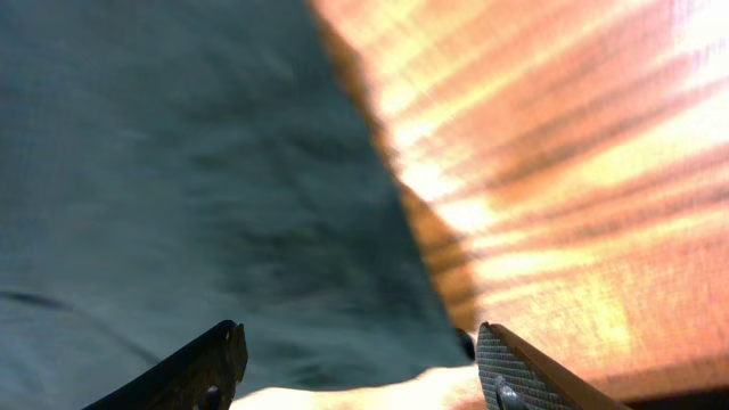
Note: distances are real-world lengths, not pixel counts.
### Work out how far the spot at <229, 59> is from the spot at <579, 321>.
Looks like 14.0cm.

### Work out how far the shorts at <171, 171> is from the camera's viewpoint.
Roughly 12.0cm.

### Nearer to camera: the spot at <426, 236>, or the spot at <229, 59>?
Should be the spot at <229, 59>.

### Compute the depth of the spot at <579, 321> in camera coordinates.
Close to 12.9cm.

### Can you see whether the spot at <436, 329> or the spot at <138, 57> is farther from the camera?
The spot at <436, 329>.

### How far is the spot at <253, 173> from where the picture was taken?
That's 11.5cm.

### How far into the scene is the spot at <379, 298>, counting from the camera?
It's roughly 13.8cm from the lens.

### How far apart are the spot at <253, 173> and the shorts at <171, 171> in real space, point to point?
They're about 2.9cm apart.

